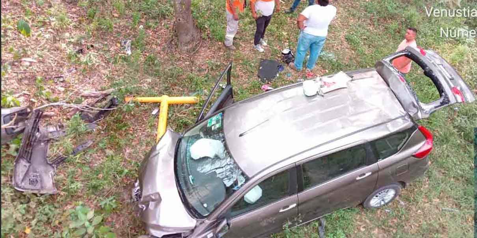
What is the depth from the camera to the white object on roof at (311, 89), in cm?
426.6
